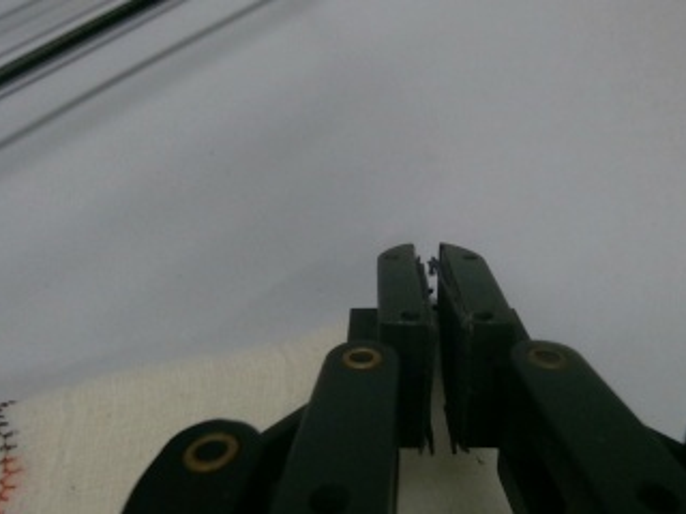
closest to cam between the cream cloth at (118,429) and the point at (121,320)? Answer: the cream cloth at (118,429)
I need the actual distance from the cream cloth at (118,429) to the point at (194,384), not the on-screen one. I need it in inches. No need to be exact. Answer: 1in
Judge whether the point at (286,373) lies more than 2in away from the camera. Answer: yep
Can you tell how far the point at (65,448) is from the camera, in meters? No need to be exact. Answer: 0.10m
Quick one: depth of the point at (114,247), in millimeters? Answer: 143mm
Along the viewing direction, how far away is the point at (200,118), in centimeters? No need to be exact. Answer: 16cm
